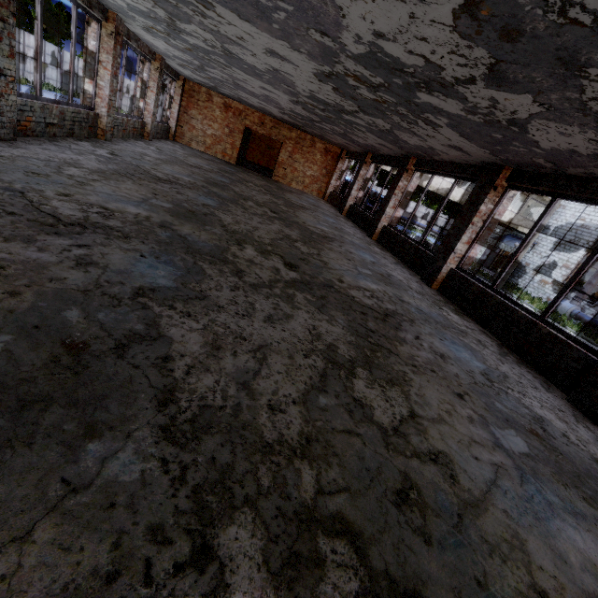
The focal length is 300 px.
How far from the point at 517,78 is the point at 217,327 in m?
4.07

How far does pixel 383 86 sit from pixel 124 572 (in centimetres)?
643

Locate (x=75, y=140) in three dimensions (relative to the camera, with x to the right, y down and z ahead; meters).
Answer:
(-5.77, -4.09, 7.71)

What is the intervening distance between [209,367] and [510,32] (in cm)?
377

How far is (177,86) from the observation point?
15961mm

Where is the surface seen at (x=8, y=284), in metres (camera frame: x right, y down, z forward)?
(-2.27, -0.11, 2.34)

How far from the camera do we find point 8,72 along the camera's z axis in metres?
5.18

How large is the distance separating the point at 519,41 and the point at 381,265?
5.73m

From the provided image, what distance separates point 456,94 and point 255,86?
8.04 metres

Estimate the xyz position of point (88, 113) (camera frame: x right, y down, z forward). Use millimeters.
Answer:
(-5858, -5156, 8312)

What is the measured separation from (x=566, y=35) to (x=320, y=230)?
23.8ft

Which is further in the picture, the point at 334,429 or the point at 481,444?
the point at 481,444

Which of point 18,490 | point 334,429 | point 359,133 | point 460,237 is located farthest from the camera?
point 359,133

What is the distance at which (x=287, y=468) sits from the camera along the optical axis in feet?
6.05

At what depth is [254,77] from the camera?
28.2 feet

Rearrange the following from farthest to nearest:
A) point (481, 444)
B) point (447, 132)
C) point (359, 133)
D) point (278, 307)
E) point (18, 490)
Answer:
point (359, 133) > point (447, 132) > point (278, 307) > point (481, 444) > point (18, 490)

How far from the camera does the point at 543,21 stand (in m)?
2.29

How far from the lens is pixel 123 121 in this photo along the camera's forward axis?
34.9ft

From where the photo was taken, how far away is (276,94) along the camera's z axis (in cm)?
992

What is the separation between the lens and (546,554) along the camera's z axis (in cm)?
199

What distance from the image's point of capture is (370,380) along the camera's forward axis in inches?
119

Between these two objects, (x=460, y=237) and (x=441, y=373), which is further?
(x=460, y=237)
